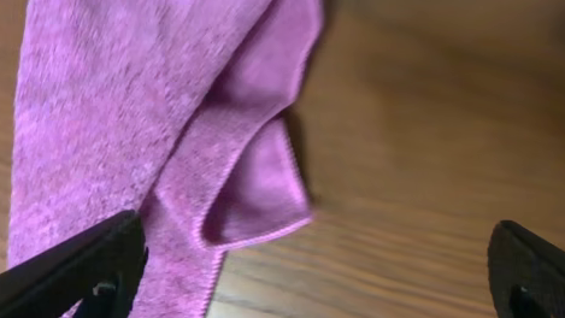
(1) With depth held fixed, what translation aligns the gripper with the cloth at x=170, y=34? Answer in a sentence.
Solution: The sideways and vertical offset from the gripper's axis to the cloth is 8.7 centimeters left and 1.3 centimeters up.
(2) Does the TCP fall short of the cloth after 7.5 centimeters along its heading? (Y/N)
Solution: Y.
